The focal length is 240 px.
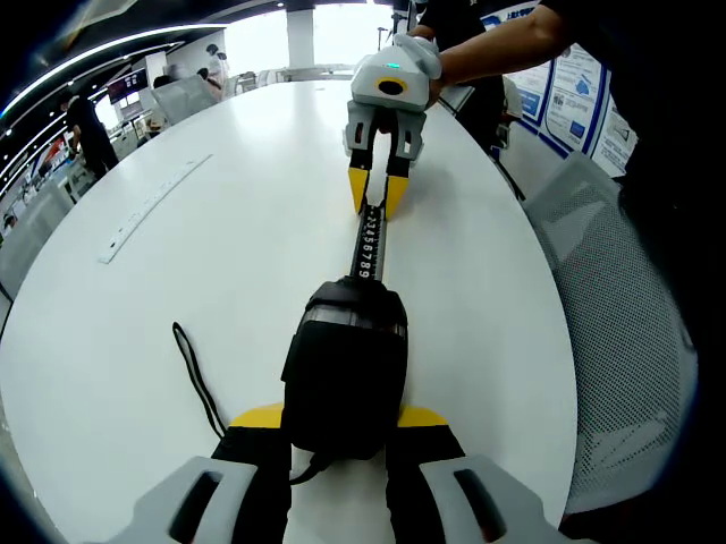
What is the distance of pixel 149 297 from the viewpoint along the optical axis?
0.605 feet

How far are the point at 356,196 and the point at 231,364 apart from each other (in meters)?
0.195

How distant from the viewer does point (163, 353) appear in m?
0.155

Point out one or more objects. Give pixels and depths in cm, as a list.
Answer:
- case [343,367]: 7.8 cm

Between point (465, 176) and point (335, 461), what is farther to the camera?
point (465, 176)

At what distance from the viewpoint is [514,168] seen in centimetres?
162.0

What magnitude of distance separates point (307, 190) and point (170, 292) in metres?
0.200

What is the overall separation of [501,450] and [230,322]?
0.236 meters

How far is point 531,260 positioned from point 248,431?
320mm

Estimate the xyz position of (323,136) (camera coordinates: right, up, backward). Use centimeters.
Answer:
(-5.2, 29.7, -40.7)

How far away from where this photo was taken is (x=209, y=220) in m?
0.251

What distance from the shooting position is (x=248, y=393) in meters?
0.146

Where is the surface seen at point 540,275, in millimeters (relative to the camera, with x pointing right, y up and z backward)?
(226, 13, -220)

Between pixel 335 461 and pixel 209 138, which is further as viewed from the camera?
pixel 209 138

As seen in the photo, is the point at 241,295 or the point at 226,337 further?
the point at 241,295

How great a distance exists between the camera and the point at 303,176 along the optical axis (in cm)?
30.6

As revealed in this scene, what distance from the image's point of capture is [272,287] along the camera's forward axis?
19.8cm

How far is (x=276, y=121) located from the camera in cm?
48.8
